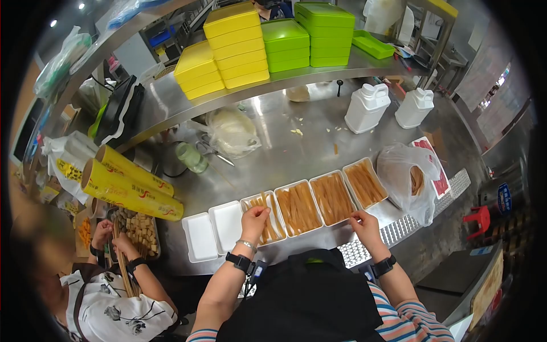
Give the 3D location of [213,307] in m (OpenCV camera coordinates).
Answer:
(-0.131, 0.291, 0.266)

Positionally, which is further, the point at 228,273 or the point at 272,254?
the point at 272,254

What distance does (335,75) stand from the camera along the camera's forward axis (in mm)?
460

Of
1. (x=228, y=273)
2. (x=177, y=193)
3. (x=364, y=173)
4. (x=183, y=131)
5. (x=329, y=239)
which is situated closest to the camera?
(x=228, y=273)

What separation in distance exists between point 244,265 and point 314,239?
253 millimetres

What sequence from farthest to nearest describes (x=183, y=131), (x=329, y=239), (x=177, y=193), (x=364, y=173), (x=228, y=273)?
(x=183, y=131) → (x=177, y=193) → (x=364, y=173) → (x=329, y=239) → (x=228, y=273)

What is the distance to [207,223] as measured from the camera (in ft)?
1.80

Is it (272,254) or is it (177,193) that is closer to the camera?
(272,254)

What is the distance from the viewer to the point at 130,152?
520mm

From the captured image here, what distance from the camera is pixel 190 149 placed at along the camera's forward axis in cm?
54.5

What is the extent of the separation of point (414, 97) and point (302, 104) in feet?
1.64

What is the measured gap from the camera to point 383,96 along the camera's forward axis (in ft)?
1.62

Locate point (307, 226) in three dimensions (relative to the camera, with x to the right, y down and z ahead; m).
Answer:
(0.102, 0.179, 0.527)

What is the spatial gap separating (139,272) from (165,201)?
263mm

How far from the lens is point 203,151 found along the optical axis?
684mm

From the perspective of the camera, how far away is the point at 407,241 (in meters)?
1.05

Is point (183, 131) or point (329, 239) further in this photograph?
point (183, 131)

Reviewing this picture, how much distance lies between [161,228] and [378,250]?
76.0cm

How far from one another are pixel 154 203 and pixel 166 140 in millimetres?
439

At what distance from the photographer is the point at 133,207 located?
14.61 inches

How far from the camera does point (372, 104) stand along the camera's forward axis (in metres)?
0.49

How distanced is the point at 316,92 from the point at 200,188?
0.70 meters

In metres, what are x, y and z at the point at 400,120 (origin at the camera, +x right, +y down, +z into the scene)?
(0.550, -0.216, 0.602)
